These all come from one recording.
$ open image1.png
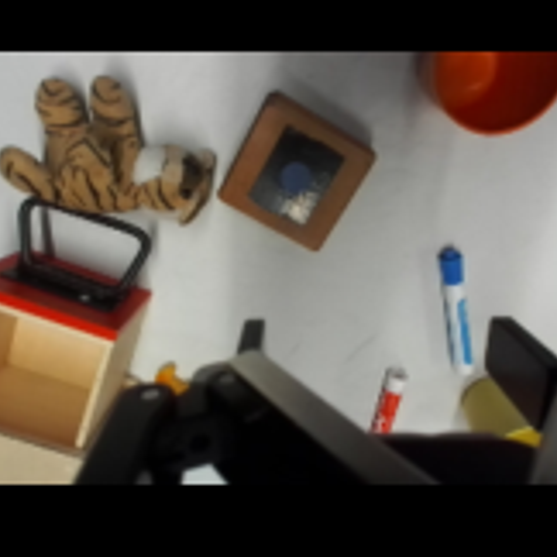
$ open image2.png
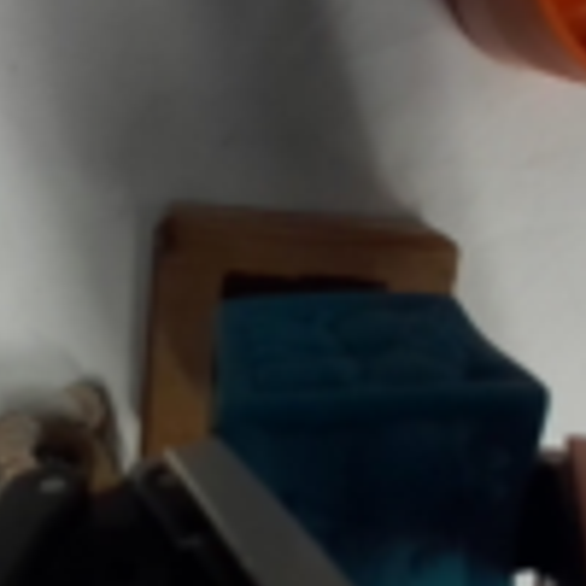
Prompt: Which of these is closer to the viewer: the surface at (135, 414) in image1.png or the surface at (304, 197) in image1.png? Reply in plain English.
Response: Should be the surface at (135, 414) in image1.png.

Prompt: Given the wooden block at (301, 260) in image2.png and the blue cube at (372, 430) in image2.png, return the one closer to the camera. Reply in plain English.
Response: It looks like the blue cube is nearer.

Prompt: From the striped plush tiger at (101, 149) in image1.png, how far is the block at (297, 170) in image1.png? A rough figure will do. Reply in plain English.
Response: ~13 cm

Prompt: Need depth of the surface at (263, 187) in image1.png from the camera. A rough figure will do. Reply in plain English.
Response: Looks like 31 cm.

